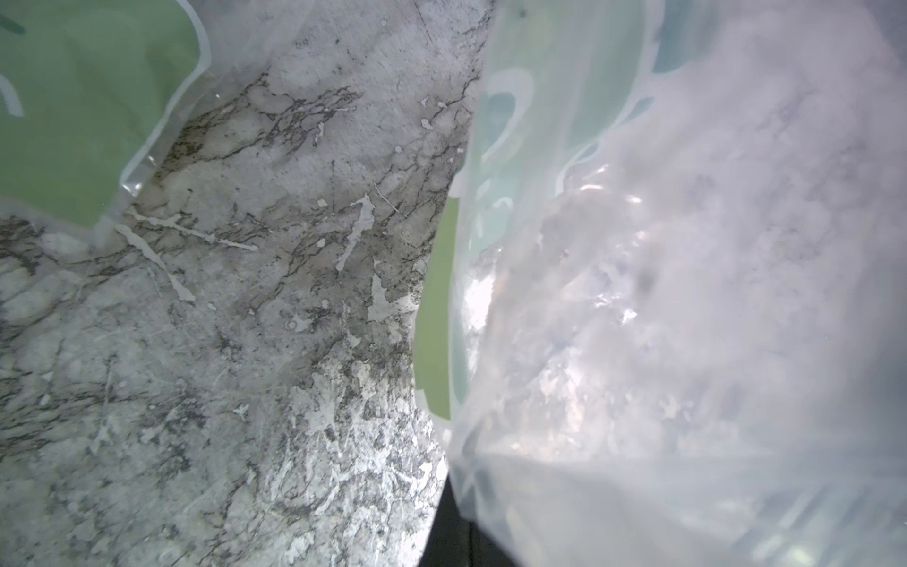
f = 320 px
Needed: the hand-frame displacement taking the fingertips to the bag at (108, 67). Measure in mm. A rough figure will do.
Left by 148mm, then up by 105mm, then forward by 95mm
